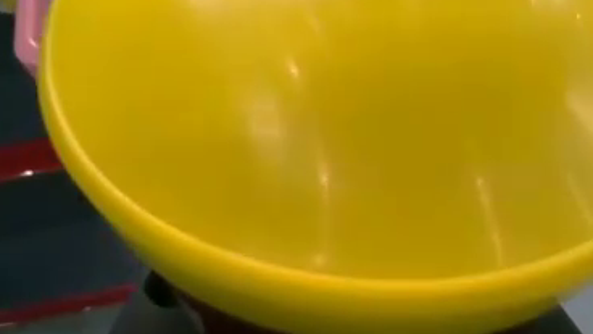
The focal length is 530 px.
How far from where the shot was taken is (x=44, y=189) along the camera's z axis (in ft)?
3.099

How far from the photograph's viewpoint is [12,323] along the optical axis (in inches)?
34.40

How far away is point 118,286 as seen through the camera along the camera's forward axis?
878mm

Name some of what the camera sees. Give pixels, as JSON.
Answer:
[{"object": "yellow plastic lid", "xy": [377, 89]}]

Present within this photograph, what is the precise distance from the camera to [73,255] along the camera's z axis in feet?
2.924

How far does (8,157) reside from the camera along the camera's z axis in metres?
0.543

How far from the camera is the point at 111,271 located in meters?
0.883

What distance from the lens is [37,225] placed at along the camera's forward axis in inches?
35.87

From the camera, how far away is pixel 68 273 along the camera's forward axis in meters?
0.881
